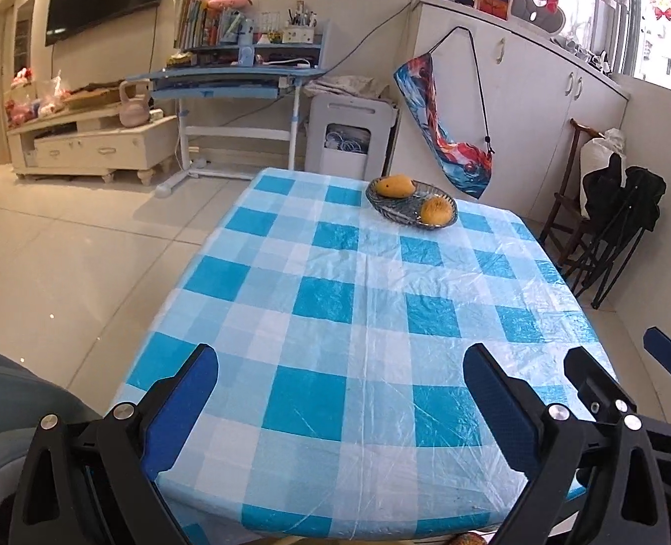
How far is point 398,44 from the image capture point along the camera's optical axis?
1.104 metres

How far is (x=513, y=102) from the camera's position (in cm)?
101.2

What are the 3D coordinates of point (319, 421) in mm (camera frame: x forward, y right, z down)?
(195, -11, 104)

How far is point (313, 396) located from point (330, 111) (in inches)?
47.90

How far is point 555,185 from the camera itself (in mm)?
1212

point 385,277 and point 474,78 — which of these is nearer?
point 385,277

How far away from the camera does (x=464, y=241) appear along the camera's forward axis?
0.415 metres

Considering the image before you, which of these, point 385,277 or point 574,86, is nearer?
point 385,277

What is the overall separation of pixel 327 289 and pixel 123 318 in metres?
0.739

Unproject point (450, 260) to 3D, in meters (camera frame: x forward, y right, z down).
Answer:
(0.372, 0.146, -0.015)

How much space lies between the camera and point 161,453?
64mm

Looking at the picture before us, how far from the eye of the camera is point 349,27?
3.536 feet

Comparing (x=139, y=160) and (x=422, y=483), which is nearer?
(x=422, y=483)

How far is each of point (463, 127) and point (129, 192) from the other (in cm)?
158.1

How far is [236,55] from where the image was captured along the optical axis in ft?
3.703

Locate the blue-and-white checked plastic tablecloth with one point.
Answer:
(365, 306)

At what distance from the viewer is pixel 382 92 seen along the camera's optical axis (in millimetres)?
1209

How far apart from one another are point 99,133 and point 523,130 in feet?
6.735
